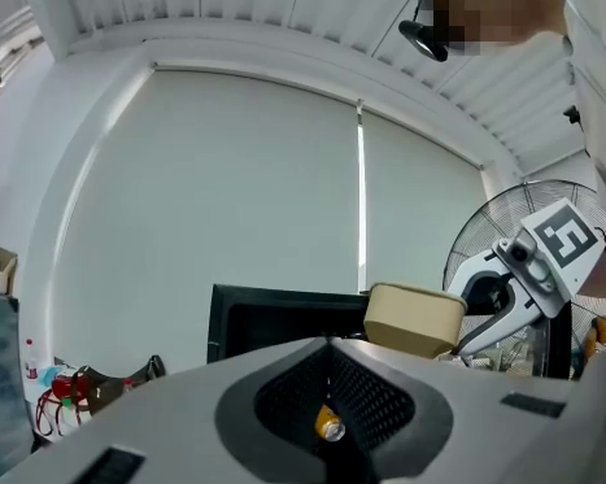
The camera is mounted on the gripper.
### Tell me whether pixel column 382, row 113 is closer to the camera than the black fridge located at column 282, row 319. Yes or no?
no

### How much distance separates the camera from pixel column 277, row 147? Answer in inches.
approximately 45.7 inches

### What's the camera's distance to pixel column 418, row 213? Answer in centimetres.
approximately 131.8 centimetres

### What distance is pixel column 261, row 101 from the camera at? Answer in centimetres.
approximately 122.4 centimetres

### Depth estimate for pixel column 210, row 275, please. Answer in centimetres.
approximately 91.3 centimetres

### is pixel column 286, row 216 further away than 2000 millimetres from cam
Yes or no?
no

